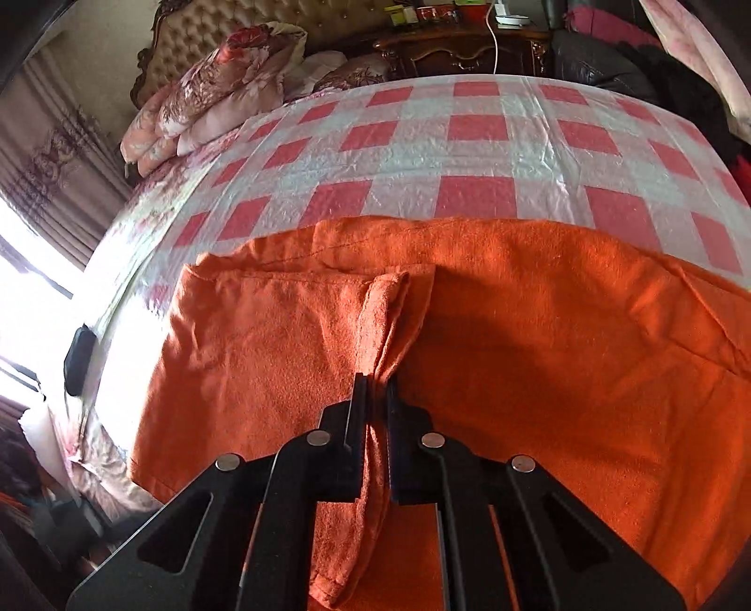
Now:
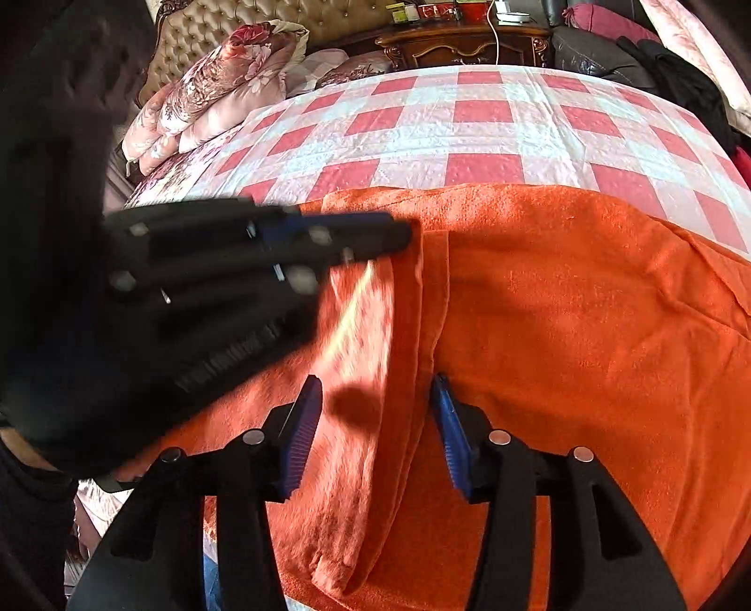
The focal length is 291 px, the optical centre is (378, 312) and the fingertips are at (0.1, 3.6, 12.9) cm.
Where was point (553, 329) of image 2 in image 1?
[535, 367]
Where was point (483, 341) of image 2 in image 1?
[464, 377]
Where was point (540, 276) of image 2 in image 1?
[523, 314]
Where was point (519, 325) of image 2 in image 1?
[502, 362]
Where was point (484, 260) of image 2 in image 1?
[470, 297]
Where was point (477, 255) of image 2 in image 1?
[462, 293]
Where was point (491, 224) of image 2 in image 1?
[477, 262]
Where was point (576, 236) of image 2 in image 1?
[561, 275]
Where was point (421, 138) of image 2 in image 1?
[415, 158]
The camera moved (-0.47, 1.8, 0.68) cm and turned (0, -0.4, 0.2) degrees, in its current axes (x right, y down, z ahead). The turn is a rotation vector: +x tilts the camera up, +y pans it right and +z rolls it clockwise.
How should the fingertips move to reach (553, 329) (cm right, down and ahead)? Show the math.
In image 1: (535, 367)
Lens distortion: too large to triangulate
Depth by eye ≈ 11.2 cm
Right of the camera ≈ 7.8 cm
Down from the camera ≈ 0.7 cm
From the fingertips = (right, down, depth) - fingertips = (7.8, 0.7, 11.2) - (0.1, 3.6, 12.9) = (7.7, -2.9, -1.7) cm
Between the fingers? no
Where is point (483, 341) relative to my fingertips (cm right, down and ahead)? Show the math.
In image 1: (464, 377)
Lens distortion: small
With the camera's turn undone = (464, 377) rotated by (0, 0.4, -0.2) degrees = (466, 377)
Shift in y = 377 - 341 = 36 px
Pixels from centre = 377 - 312 = 65 px
Depth = (focal length × move down - pixels from centre × move ahead) / shift = (291 × 1.8 - 65 × 0.68) / 36 = (523.8 - 44.2) / 36 = 479.6 / 36 = 13.3 cm
Right of the camera ≈ 5.1 cm
Down from the camera ≈ 1.4 cm
From the fingertips = (right, down, depth) - fingertips = (5.1, 1.4, 13.3) - (0.1, 3.6, 12.9) = (5.0, -2.2, 0.4) cm
Between the fingers? no
